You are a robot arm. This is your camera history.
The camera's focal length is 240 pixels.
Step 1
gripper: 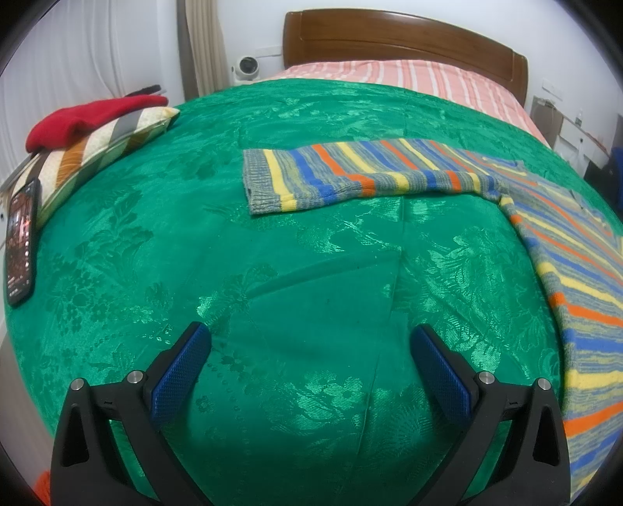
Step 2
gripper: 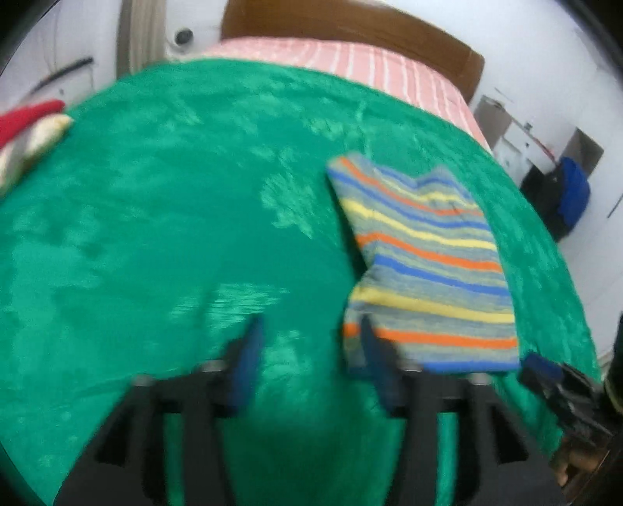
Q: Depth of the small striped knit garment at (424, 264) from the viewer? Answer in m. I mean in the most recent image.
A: Approximately 0.190 metres.
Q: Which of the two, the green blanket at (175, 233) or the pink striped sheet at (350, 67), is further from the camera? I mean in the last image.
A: That would be the pink striped sheet.
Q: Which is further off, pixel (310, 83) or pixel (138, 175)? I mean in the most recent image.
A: Pixel (310, 83), I'd say.
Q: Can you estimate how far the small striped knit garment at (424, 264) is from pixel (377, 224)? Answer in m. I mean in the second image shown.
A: It's about 0.055 metres.
